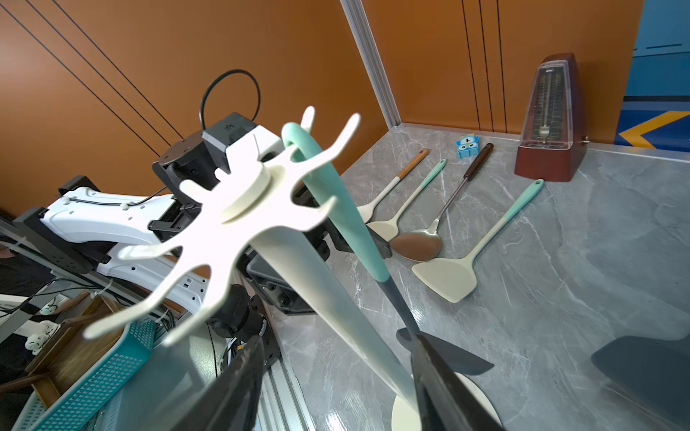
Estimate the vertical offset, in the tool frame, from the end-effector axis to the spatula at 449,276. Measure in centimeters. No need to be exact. Down by 20 cm
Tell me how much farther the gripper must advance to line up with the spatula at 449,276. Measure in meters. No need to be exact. 0.27 m
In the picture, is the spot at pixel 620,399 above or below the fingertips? Below
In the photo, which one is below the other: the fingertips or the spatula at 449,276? The fingertips
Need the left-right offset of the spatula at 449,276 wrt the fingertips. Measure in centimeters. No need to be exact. Right by 19 cm
